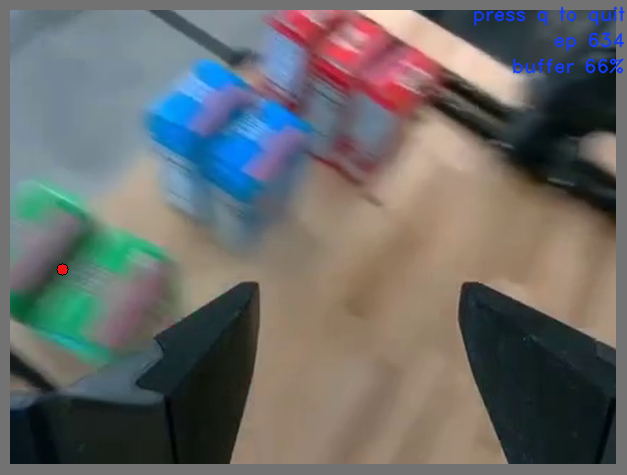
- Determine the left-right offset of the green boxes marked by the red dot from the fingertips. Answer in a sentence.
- The left/right gap between the gripper fingers and the green boxes marked by the red dot measures 16.7 cm left.
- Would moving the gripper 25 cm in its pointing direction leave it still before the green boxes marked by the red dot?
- nope
